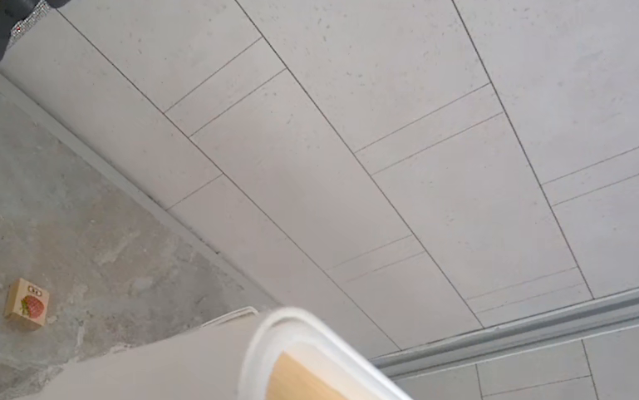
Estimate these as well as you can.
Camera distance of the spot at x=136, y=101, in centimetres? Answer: Approximately 54.3 centimetres
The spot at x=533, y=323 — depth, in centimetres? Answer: Approximately 83.3 centimetres
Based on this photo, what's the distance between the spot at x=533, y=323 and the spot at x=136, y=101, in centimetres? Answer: Approximately 59.9 centimetres
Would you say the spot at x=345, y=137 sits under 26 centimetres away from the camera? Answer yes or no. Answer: No
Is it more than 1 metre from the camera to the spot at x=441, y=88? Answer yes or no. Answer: No
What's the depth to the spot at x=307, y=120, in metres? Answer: Approximately 0.579 metres
